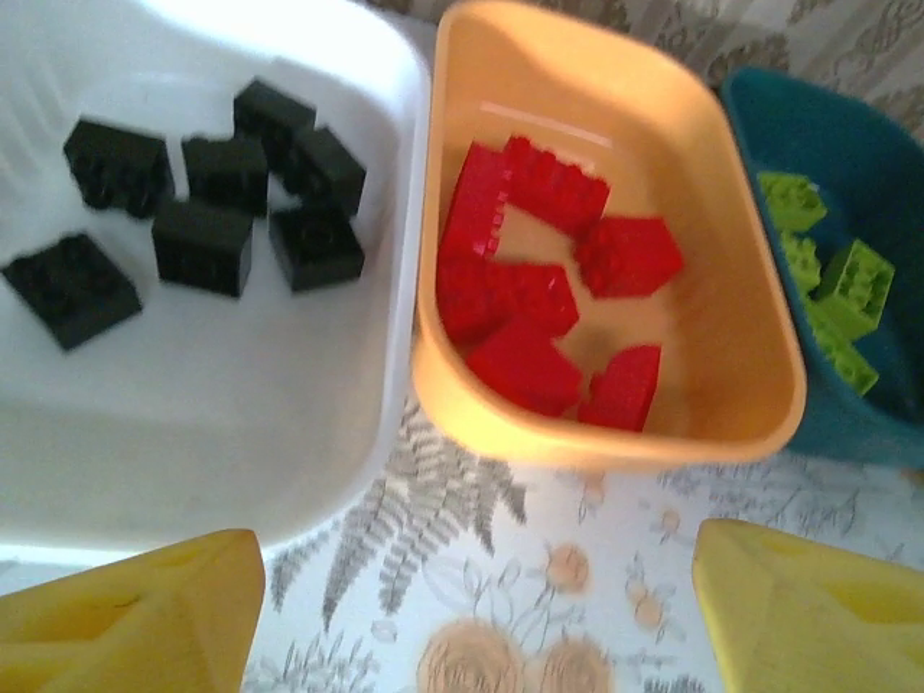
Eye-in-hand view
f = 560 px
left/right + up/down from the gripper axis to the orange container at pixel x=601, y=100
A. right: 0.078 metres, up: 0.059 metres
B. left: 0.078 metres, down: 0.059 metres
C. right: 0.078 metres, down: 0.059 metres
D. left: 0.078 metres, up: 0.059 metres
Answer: A
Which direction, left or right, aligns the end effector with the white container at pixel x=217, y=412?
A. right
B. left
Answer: B
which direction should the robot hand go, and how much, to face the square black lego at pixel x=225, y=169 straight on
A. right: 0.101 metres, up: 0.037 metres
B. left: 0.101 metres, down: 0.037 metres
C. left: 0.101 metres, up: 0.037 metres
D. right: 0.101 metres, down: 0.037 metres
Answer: C
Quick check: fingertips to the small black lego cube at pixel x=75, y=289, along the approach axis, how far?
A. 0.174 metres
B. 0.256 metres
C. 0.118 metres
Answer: C
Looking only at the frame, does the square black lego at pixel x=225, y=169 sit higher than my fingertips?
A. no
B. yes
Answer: B
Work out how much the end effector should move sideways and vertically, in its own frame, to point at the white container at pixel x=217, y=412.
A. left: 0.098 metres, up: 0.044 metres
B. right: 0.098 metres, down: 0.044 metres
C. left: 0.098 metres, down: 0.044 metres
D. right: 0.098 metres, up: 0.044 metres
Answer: C
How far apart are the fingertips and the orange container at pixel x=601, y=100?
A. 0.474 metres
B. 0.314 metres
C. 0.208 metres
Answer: B
